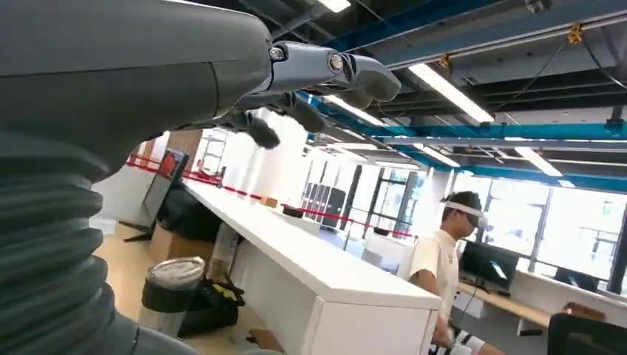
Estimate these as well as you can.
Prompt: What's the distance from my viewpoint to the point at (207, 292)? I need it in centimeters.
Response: 72.7 cm

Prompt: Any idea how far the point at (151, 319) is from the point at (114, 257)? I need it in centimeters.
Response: 50.9 cm

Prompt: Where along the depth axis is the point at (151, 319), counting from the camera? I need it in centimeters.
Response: 52.3 cm

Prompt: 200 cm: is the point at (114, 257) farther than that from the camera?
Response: no

